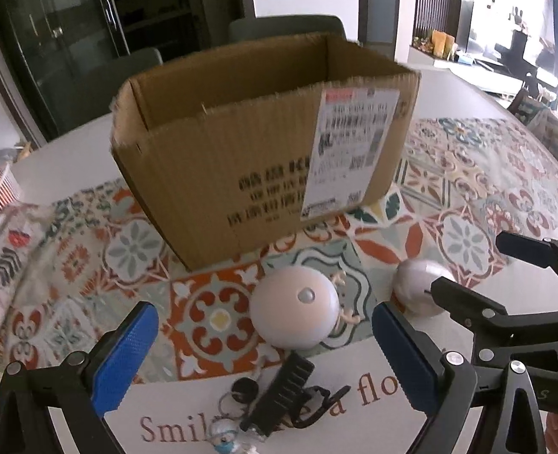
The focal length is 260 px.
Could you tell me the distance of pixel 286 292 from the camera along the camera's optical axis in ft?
0.646

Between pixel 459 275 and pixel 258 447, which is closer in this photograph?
pixel 258 447

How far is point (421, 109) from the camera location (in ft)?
1.400

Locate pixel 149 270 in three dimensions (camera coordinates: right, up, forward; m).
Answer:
(-0.136, -0.046, 0.251)

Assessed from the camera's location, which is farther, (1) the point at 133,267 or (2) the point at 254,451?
(1) the point at 133,267

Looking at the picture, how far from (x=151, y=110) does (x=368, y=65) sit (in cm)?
23.0

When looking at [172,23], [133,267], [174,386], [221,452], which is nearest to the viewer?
[221,452]

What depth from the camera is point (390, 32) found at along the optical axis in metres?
2.596

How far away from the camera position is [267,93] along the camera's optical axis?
28.1 cm

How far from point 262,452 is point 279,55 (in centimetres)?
38.2

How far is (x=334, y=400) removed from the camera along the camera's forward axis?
0.164 m

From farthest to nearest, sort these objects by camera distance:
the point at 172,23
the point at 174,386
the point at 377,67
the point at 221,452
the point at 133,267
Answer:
the point at 172,23 > the point at 133,267 > the point at 377,67 > the point at 174,386 > the point at 221,452

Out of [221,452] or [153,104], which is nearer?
[221,452]

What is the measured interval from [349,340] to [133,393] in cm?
20.0

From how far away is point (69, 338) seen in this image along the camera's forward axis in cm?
20.0

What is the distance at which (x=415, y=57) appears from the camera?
1.962m

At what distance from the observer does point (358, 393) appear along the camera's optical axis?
17.4 cm

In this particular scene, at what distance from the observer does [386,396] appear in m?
0.170

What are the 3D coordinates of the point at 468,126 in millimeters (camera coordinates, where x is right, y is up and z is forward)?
(387, 203, 400)

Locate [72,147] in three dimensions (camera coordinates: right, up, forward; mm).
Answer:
(-467, 185, 440)

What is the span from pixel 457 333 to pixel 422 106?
44.0 centimetres

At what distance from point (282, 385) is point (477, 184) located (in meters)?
0.367

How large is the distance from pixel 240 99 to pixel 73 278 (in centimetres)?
29.7
